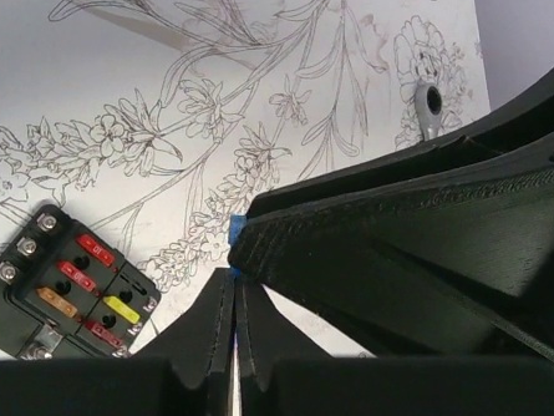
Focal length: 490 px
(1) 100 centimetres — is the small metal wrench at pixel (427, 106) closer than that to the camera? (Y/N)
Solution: Y
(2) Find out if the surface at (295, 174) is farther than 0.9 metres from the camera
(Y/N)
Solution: N
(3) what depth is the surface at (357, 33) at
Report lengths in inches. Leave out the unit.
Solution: 17.0
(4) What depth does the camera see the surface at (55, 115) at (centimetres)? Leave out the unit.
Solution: 24.8
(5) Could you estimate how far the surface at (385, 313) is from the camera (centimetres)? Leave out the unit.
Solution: 12.5
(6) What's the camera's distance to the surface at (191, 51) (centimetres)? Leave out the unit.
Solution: 31.0
